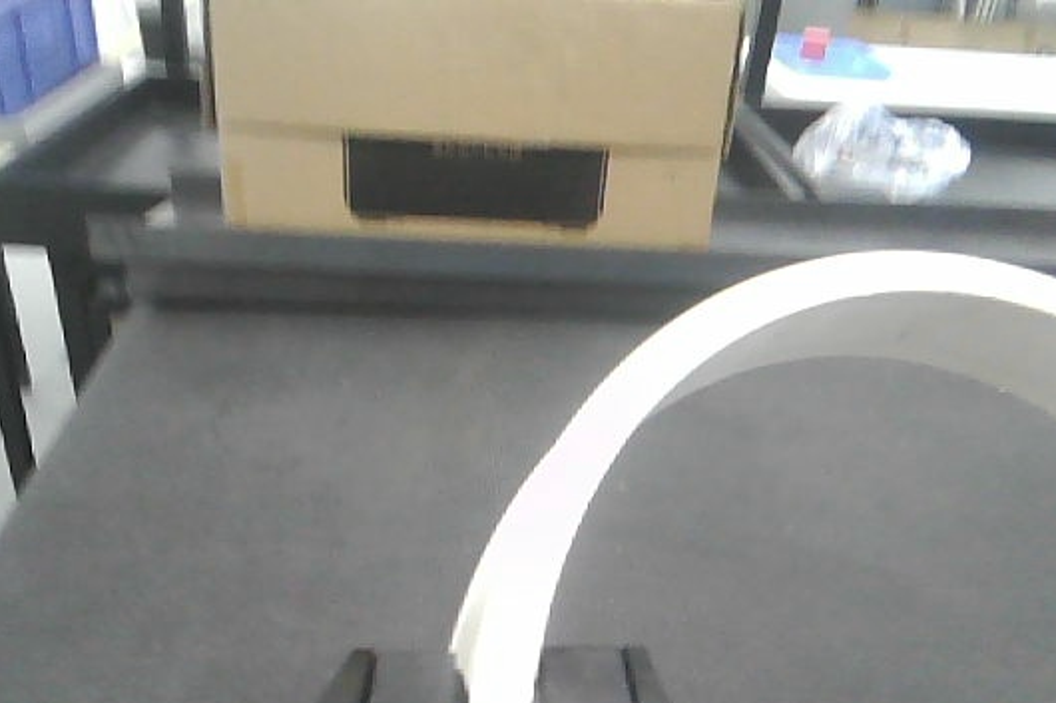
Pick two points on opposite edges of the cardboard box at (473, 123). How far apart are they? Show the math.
Physical size ≈ 45.8 cm
Edge pixels: (220, 123), (728, 123)
Size in the image = 728 − 220 = 508 px
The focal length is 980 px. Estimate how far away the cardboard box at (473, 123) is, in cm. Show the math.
Distance from the camera = focal length × physical size ÷ size in the image = 980 × 45.8 ÷ 508 = 88.4 cm
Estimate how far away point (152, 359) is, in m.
0.865
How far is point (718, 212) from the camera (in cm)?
118.1
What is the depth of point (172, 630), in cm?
58.2
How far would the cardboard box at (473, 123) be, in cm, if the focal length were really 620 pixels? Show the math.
Distance from the camera = focal length × physical size ÷ size in the image = 620 × 45.8 ÷ 508 = 55.9 cm
